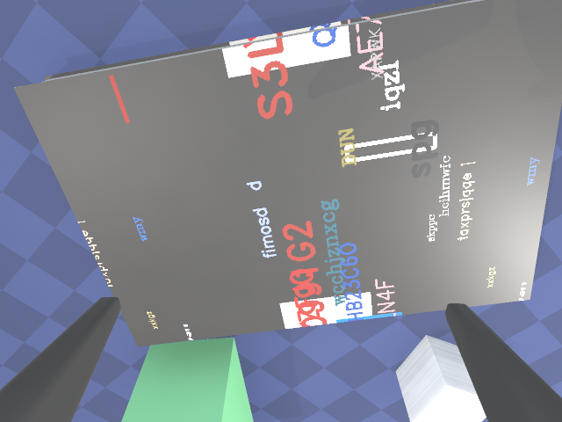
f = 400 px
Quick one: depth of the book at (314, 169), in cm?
19.2 cm.
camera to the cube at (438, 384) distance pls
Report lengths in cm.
25.0 cm.
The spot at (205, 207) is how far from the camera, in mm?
203 mm.
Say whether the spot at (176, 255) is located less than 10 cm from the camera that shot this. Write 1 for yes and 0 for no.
0
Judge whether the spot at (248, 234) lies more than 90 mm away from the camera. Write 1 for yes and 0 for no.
1
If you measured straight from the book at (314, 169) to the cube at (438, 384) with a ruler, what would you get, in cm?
16.2 cm.
